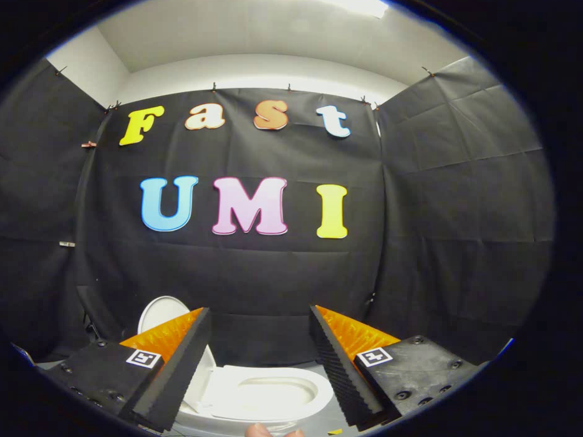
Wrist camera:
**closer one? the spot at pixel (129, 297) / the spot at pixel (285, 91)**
the spot at pixel (129, 297)

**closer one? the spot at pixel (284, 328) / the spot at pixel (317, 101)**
the spot at pixel (284, 328)

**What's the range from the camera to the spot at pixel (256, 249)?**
95.9 cm

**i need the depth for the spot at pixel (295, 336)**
95.1 cm

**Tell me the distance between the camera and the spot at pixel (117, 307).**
75.1 cm

